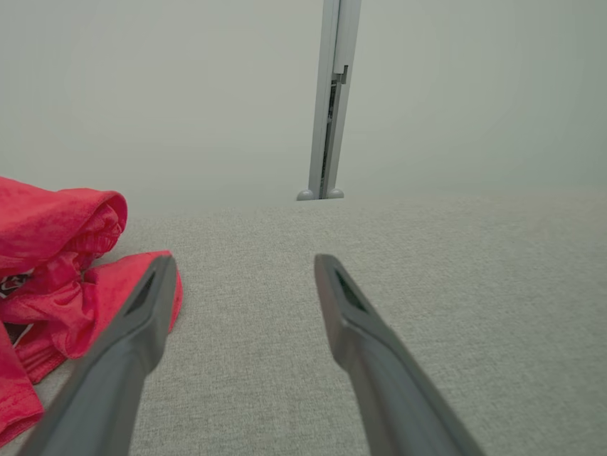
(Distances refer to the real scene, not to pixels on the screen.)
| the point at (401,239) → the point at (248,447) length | 26.0 centimetres. |
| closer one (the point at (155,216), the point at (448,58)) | The point at (155,216). |
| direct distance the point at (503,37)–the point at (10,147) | 103.5 centimetres. |
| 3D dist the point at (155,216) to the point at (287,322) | 24.3 centimetres. |
